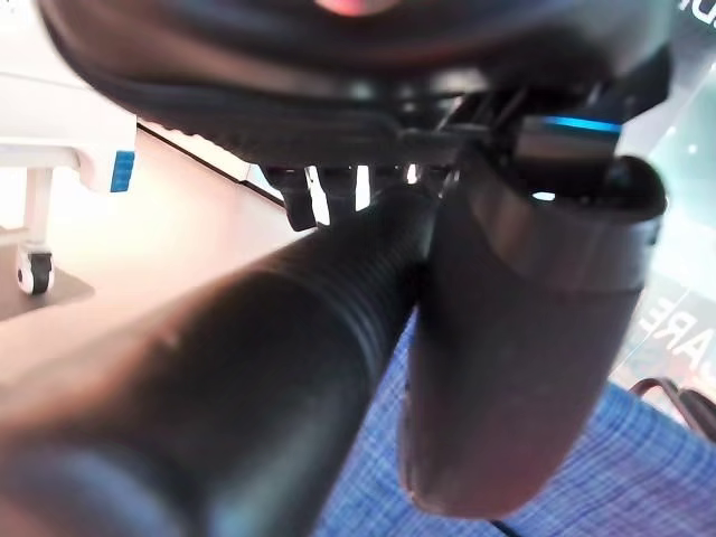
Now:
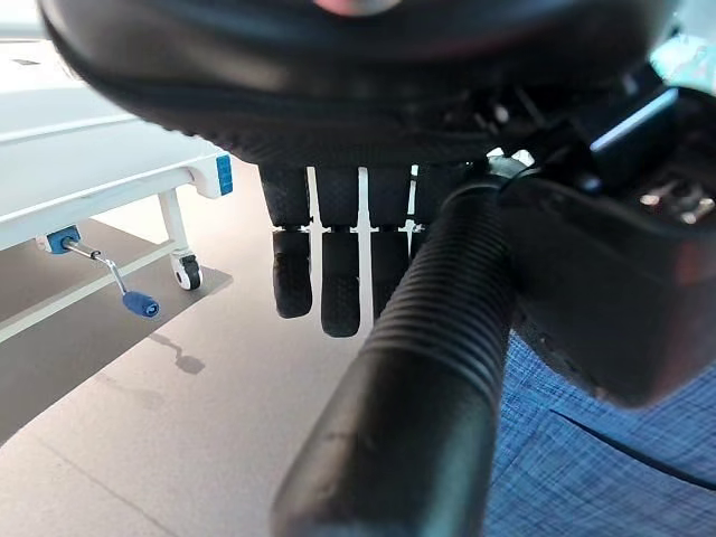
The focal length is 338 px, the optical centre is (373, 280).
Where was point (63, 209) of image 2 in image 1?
out of view
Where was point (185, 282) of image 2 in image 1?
[27, 283]
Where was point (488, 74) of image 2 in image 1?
on the gripper
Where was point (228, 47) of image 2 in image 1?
on the gripper
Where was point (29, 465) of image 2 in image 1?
out of view
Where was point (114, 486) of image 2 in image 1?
out of view
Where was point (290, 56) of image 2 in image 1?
on the gripper
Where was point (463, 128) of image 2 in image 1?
on the gripper
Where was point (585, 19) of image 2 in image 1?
on the gripper
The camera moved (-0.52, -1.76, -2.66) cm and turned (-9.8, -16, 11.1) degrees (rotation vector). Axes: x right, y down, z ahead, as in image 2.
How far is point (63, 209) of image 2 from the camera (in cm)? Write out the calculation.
Match in image 1: out of view, so can't triangulate
Depth by eye ≈ 54.6 cm
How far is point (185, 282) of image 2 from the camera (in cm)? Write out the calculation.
Match in image 1: (27, 283)
Lens distortion: small
Corrected for the turn = (27, 283) rotated by (9.8, 16, -11.1) degrees = (181, 276)
Disparity in y = 276 − 282 = -6 px, too small to triangulate
Depth by eye ≈ 106.2 cm
